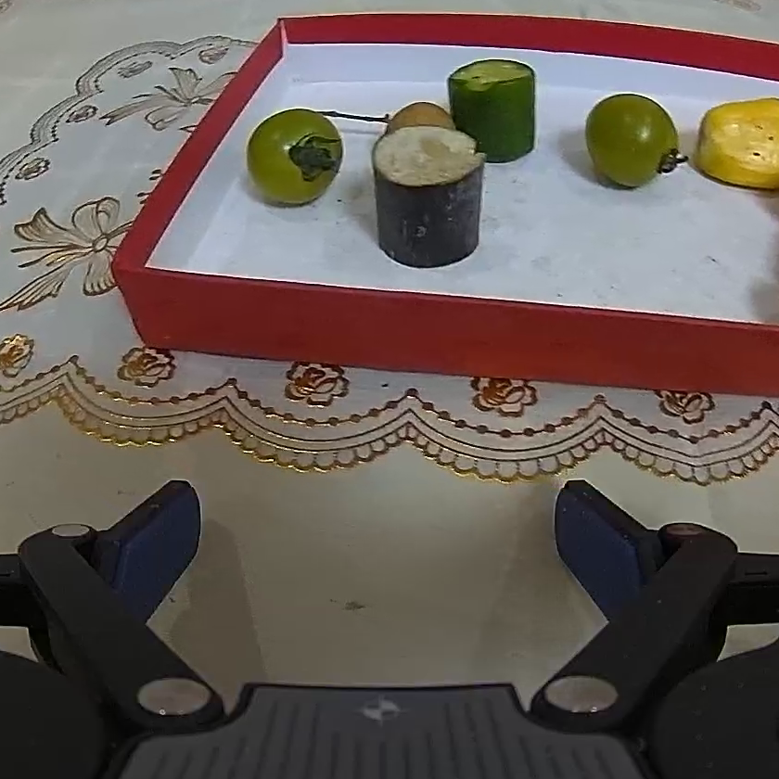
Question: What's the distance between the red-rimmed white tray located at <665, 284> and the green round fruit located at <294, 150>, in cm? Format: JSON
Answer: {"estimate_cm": 13.1}

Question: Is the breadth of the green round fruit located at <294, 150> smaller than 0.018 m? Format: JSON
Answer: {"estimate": false}

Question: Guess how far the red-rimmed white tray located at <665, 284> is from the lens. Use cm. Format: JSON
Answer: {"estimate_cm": 21.2}

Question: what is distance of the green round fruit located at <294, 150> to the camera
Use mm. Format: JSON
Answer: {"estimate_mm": 228}

